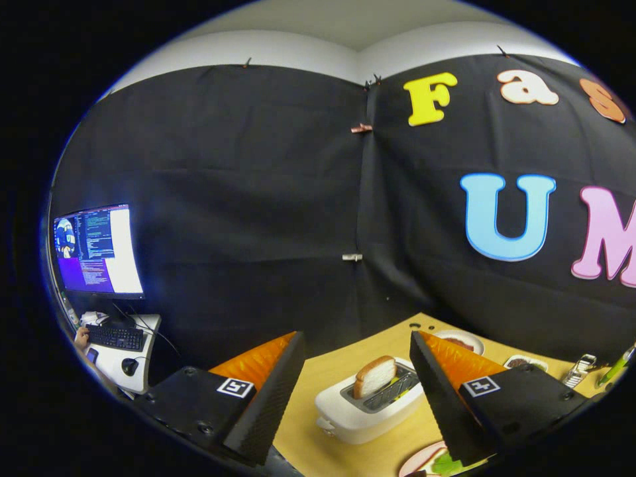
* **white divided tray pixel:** not visible
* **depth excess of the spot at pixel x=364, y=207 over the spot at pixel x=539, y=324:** 69.0 centimeters
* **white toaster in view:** Y
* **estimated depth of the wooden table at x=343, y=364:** 52.1 centimeters
